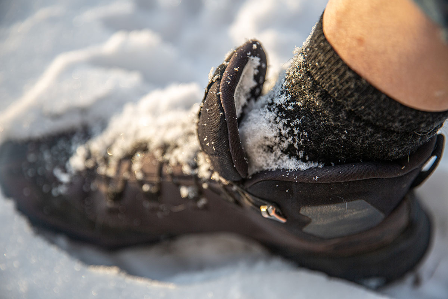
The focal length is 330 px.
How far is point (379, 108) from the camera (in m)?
0.17
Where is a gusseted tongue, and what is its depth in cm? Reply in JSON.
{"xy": [230, 107], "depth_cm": 20.5}
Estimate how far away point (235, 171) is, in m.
0.22
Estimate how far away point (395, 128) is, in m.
0.18
